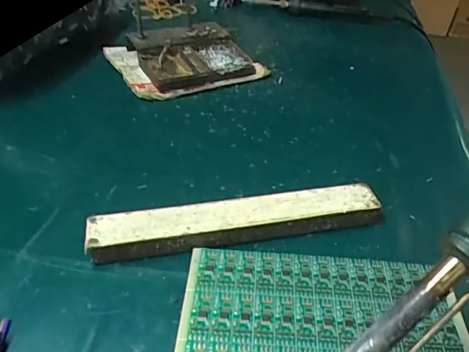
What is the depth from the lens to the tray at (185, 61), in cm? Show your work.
Edge pixels: (102, 49), (269, 74)
Actual size parallel to the image plane ≈ 19.0 cm
Size in the image = sqrt((269 - 102)^2 + (74 - 49)^2) = 169 px
Focal length ≈ 430 px
Depth = focal length * actual size / size in the image = 430 * 19.0 / 169 = 48.3 cm
